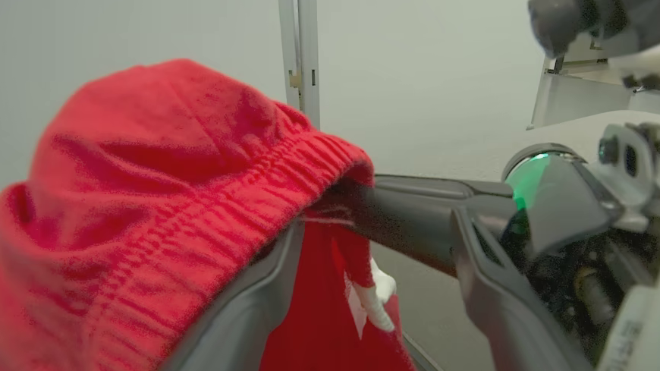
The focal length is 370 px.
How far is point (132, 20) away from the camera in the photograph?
0.63 metres

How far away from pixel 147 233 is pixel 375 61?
0.89 meters

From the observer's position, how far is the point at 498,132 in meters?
1.29

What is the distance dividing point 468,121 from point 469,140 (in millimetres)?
71

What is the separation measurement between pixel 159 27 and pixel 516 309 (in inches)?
28.63

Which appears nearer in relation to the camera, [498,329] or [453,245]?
[498,329]

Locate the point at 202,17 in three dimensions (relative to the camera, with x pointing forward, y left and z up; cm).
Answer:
(68.3, 22.3, 29.8)

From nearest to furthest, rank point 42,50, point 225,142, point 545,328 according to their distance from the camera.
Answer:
1. point 545,328
2. point 225,142
3. point 42,50

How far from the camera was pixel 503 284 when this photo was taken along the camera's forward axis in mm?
75

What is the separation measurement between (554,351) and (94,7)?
2.410 feet

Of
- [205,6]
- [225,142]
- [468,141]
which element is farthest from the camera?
[468,141]

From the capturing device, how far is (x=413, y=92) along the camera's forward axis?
3.308 ft

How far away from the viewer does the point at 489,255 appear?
0.09 meters

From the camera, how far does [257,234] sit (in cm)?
8.5

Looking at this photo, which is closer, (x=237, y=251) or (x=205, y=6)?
(x=237, y=251)

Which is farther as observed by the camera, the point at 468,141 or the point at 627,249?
the point at 468,141

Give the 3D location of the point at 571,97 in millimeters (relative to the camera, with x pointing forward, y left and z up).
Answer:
(3032, -2099, 771)

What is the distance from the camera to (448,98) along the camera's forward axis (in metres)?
1.09

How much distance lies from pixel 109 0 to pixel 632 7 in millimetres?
713

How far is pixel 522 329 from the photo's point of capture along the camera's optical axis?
0.07 meters

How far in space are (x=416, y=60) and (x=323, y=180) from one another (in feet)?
3.18

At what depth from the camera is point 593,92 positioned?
3255mm

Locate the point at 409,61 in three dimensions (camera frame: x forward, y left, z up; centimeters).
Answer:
(96.1, -20.9, 32.3)
